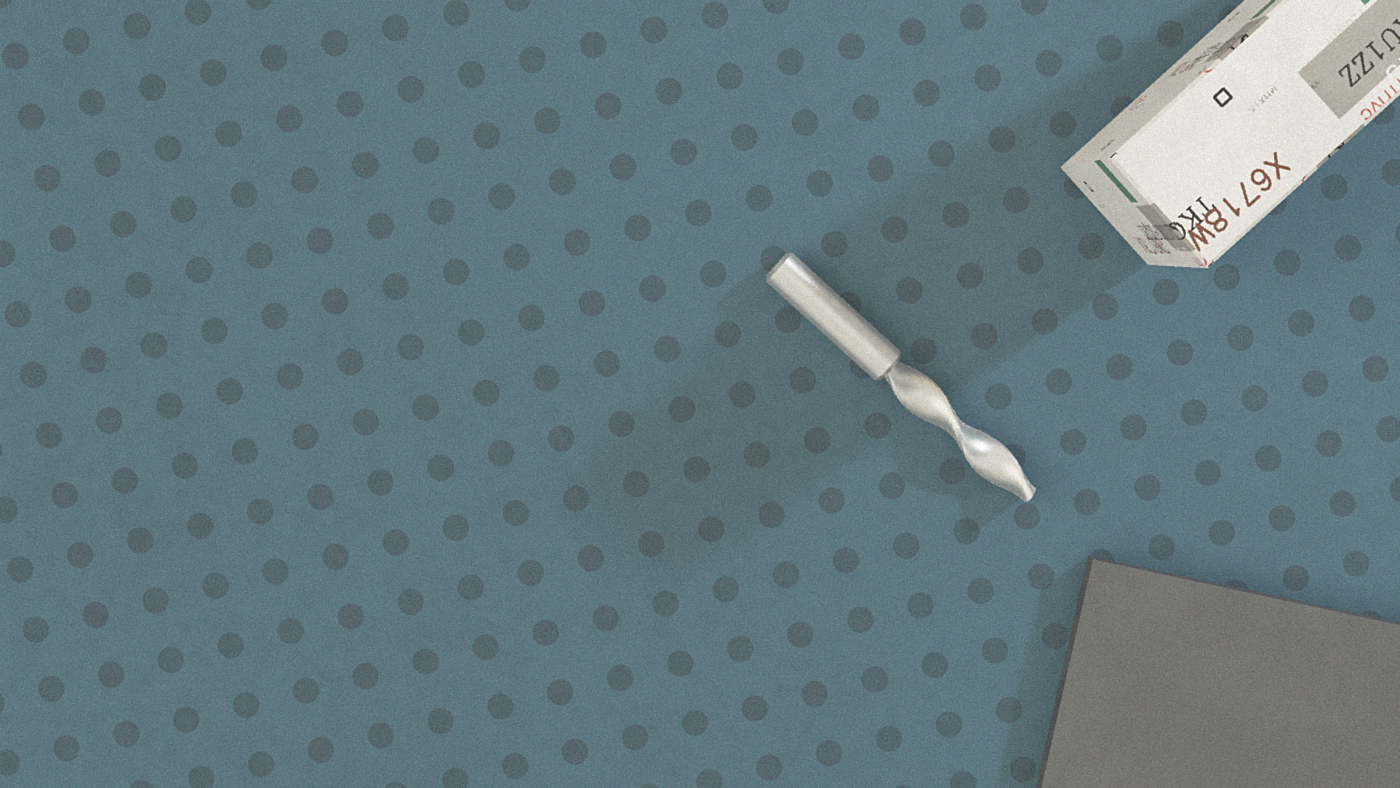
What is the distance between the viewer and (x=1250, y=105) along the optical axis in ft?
1.693

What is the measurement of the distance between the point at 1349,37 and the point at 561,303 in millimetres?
184

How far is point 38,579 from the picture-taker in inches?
23.29

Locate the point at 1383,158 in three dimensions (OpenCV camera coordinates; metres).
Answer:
(0.155, -0.054, 0.586)

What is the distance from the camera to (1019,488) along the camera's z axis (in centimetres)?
58.3

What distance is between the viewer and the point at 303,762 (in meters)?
0.594

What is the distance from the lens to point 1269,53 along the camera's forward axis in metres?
0.515

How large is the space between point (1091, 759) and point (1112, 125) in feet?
0.471

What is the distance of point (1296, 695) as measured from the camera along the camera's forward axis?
586mm

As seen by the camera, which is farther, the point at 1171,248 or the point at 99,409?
the point at 99,409

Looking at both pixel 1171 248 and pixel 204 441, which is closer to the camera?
pixel 1171 248

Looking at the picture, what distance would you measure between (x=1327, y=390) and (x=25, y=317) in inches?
11.72

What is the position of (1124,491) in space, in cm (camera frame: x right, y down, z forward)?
(9.7, 2.2, 59.1)

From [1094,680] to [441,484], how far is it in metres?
0.155

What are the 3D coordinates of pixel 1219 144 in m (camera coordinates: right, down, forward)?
(0.104, -0.050, 0.517)

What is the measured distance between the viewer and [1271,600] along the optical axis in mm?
585

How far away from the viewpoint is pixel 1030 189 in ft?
1.925

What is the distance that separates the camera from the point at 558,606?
59.2 centimetres

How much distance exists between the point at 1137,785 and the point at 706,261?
0.507 feet

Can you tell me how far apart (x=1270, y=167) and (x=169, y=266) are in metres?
0.246
